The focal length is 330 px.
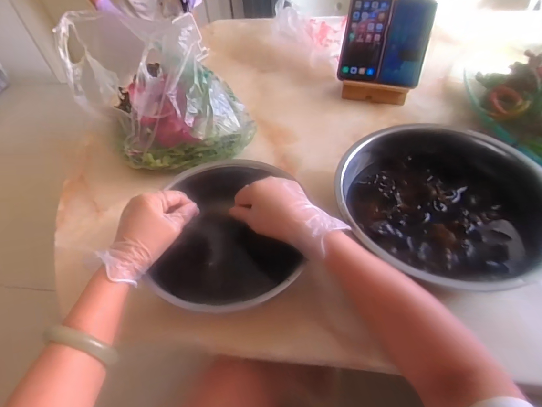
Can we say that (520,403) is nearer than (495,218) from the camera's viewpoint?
Yes

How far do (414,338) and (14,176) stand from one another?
2563 mm

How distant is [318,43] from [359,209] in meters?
0.462

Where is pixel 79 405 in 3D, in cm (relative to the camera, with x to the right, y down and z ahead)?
(-16.0, 16.9, 27.2)

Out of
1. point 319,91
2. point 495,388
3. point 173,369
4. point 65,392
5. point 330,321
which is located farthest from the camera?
point 319,91

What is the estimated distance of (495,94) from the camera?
60.3 cm

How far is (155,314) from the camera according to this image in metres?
0.459

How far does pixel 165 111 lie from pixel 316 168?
0.869ft

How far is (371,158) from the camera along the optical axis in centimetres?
50.3

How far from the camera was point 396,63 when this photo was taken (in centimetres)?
65.8

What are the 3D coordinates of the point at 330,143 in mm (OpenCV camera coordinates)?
(108, -111, 609)

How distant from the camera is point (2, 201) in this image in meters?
1.990

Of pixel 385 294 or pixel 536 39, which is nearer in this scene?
pixel 385 294

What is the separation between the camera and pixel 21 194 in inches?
80.85

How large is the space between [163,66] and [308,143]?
0.914 ft

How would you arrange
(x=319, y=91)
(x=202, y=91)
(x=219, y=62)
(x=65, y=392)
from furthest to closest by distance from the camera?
(x=219, y=62), (x=319, y=91), (x=202, y=91), (x=65, y=392)

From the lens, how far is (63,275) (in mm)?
473

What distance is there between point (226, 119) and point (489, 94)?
47.9 centimetres

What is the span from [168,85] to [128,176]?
0.184m

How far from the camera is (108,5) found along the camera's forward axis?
1.392 meters

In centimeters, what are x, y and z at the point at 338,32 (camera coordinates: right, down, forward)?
(15.3, -39.1, 76.1)

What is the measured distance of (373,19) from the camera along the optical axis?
0.648m

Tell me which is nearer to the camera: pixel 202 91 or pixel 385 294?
pixel 385 294
